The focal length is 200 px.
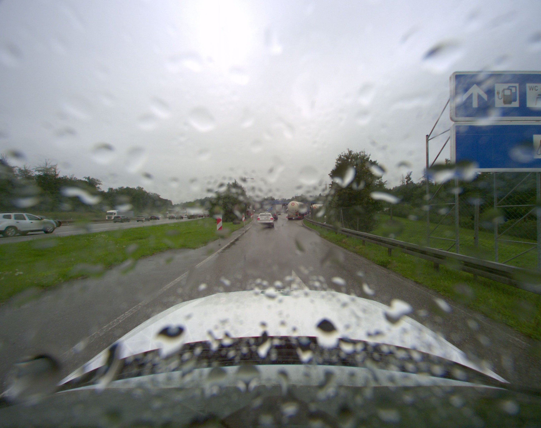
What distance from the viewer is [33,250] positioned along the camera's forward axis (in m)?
8.17

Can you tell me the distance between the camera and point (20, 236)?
43.8 ft

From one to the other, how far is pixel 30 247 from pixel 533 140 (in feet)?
57.9

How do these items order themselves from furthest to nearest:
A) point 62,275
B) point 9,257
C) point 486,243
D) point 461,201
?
point 461,201, point 486,243, point 9,257, point 62,275

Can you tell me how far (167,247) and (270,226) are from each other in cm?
1156

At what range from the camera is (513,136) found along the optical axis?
5184 millimetres

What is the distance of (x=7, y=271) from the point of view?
5.68m

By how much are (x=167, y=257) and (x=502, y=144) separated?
10.4 meters

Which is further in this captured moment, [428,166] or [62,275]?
[428,166]

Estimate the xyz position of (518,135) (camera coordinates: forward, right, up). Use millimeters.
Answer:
(5183, 6259, 1943)

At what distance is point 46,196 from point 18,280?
10700 centimetres

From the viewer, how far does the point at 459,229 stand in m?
45.2

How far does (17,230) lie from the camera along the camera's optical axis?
13225mm

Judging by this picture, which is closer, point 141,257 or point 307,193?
point 141,257

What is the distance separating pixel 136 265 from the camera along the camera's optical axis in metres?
6.79

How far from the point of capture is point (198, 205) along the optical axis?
31.8 feet

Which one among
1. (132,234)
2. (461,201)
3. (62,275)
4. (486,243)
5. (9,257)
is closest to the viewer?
(62,275)

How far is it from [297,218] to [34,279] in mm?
32049

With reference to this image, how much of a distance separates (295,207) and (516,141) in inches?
1183

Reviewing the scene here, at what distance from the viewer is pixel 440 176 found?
17.8 ft

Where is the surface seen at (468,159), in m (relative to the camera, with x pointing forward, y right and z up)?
(5.23, 5.00, 1.37)

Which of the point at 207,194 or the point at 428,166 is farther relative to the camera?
the point at 207,194

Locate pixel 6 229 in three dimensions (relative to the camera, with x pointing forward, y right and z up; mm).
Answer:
(12543, -16577, -1035)
